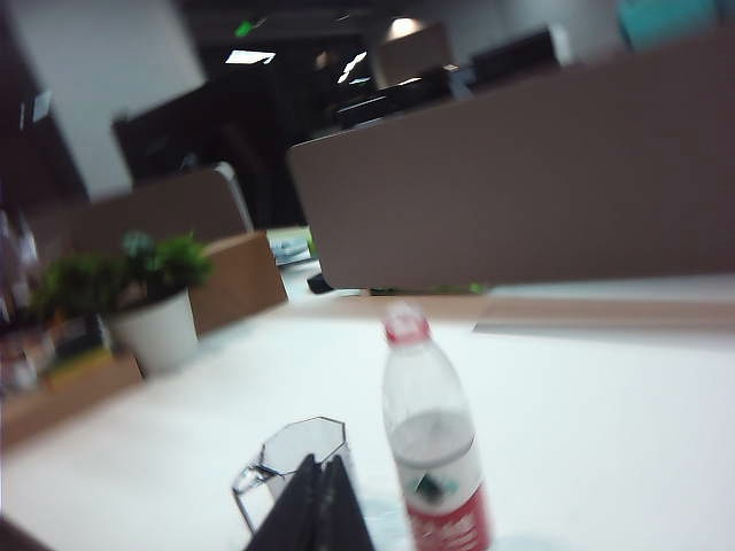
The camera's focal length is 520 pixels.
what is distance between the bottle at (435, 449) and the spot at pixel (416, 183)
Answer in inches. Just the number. 24.4
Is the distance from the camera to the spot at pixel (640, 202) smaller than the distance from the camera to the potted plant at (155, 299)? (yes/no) yes
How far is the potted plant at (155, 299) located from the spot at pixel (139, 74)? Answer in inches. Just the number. 174.7
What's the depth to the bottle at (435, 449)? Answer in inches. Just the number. 14.2
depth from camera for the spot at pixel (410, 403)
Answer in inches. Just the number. 14.1
